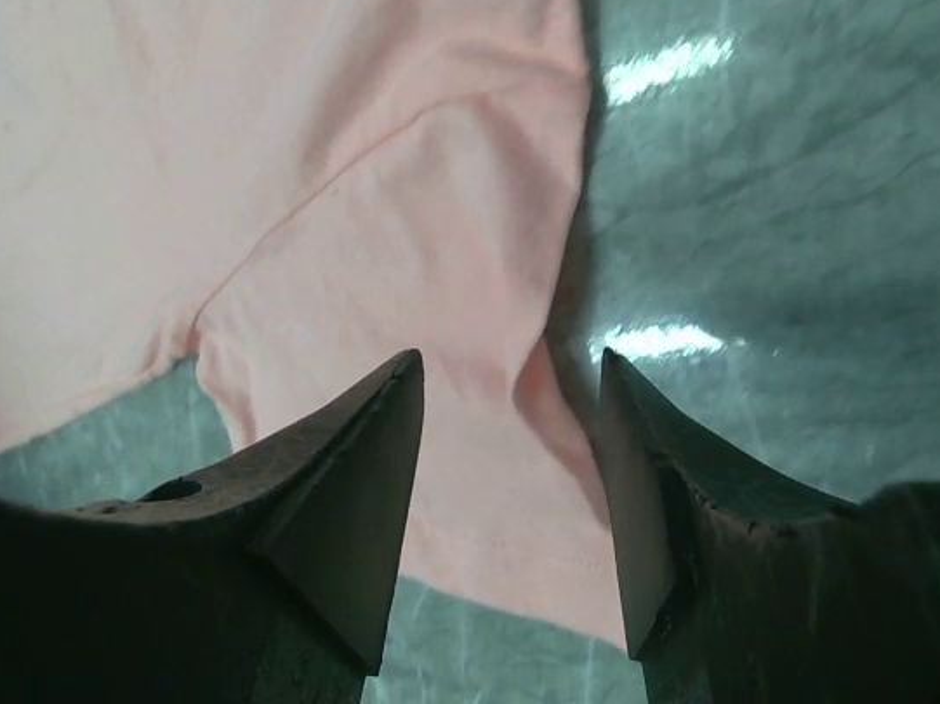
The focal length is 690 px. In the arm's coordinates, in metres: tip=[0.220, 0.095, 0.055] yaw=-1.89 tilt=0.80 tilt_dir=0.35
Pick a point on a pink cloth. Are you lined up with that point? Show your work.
Pink cloth: pixel (278, 103)
Spot straight below the gripper: (608, 310)
Error right in the picture ~ -0.125 m
Error up in the picture ~ 0.053 m
Picture right, in the arm's axes = (cos(yaw), sin(yaw)) = (cos(-1.89), sin(-1.89)) = (-0.314, -0.949)
Picture up, in the arm's axes = (-sin(yaw), cos(yaw)) = (0.949, -0.314)
Move = error right * picture right + error up * picture up = -0.125 * (-0.314, -0.949) + 0.053 * (0.949, -0.314) = (0.090, 0.102) m
Target = tip + move = (0.220, 0.095) + (0.090, 0.102) = (0.310, 0.197) m
Length of the move = sqrt(0.090**2 + 0.102**2) = 0.136 m
Lined up (within 0.02 m)? 0.136 >= 0.02, so no
